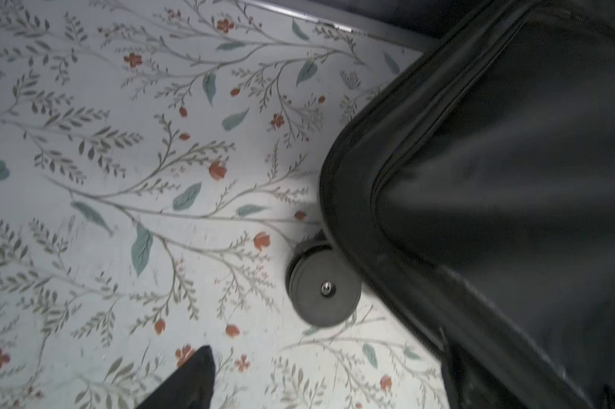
how much further forward from fingertips to the black wheel located at column 324, row 286
In metres, please. Format: JSON
Answer: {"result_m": 0.094}
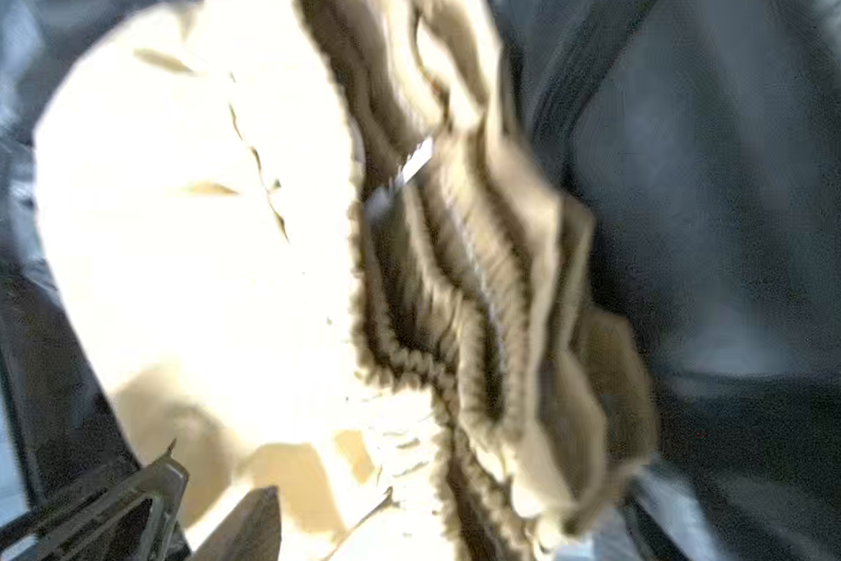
how much further forward from fingertips to the tan garment located at column 283, row 92
In metres, please. Format: JSON
Answer: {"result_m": 0.067}
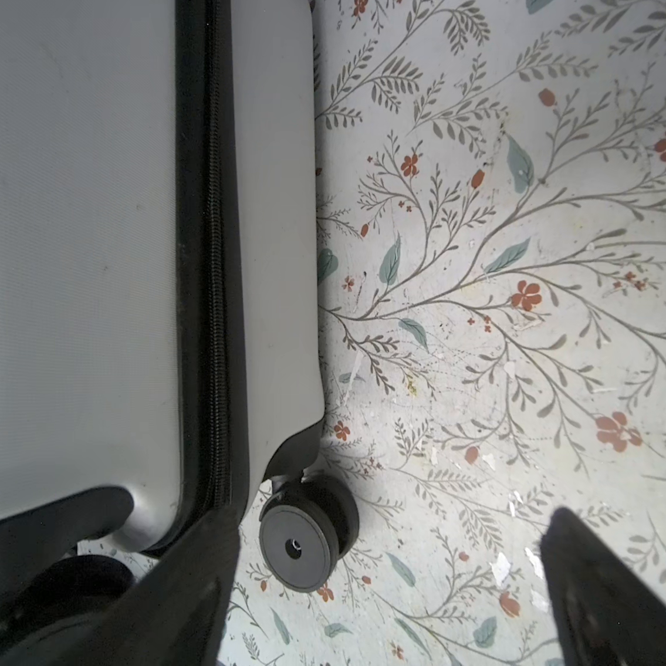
how much further forward from fingertips to the wheel located at column 308, row 517
In metres, please. Format: JSON
Answer: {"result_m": 0.108}
